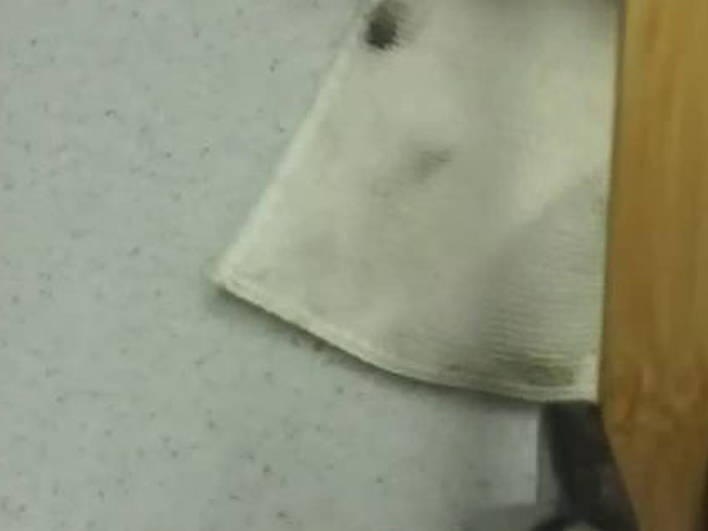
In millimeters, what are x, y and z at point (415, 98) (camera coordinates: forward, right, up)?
(318, 16, 42)

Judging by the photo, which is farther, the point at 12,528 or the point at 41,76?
the point at 41,76

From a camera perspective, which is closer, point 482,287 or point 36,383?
point 482,287

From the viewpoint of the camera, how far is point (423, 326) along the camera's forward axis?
0.982 feet

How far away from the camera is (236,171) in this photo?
33.8cm

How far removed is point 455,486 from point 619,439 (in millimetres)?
133

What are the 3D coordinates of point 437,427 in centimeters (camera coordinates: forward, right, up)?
(29.8, 2.0, -4.0)

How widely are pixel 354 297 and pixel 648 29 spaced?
16.3cm

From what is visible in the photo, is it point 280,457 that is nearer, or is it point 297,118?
point 280,457

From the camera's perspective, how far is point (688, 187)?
6.23 inches

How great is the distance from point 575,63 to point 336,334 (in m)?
0.09

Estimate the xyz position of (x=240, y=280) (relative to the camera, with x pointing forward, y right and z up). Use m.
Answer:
(0.321, -0.029, -0.004)

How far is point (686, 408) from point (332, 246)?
0.16 metres

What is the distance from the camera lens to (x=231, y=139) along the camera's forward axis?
1.118 ft

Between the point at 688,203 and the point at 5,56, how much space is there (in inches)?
10.58

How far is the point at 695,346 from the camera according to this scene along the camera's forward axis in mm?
161

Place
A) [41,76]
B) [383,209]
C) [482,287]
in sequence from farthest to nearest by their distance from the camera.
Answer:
[41,76]
[383,209]
[482,287]

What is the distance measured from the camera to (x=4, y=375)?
35.1cm

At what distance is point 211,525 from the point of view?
31.5 cm

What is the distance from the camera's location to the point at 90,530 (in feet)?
1.08

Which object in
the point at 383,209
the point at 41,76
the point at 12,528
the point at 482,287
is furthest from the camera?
the point at 41,76

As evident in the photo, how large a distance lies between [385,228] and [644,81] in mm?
159

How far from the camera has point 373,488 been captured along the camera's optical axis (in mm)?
301
